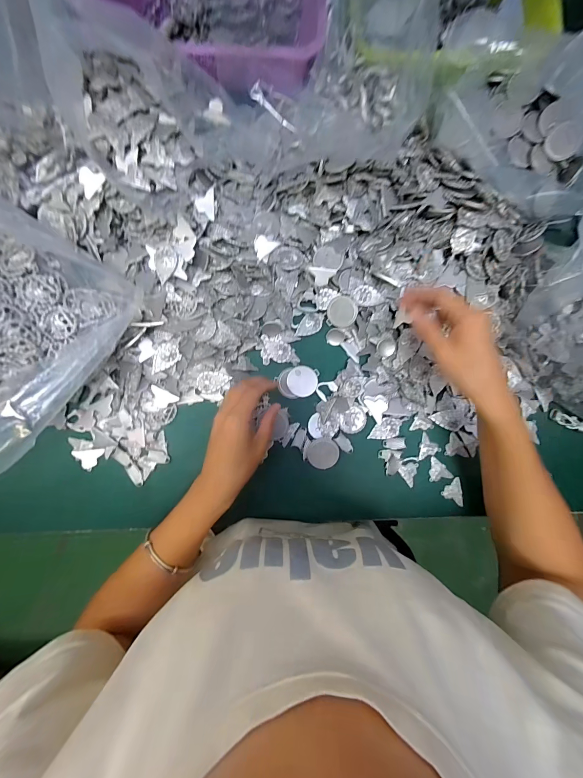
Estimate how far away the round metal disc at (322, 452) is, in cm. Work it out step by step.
Endpoints: (304, 454), (339, 454)
Real span ≈ 4.5 cm
Span in pixels = 339 − 304 = 35 px
Focal length ≈ 310 px
Distance = focal length × real span ÷ span in pixels = 310 × 4.5 ÷ 35 = 39.9 cm
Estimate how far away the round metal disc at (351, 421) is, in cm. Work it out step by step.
Endpoints: (353, 405), (353, 434)
Real span ≈ 3.8 cm
Span in pixels = 434 − 405 = 29 px
Distance = focal length × real span ÷ span in pixels = 310 × 3.8 ÷ 29 = 40.6 cm
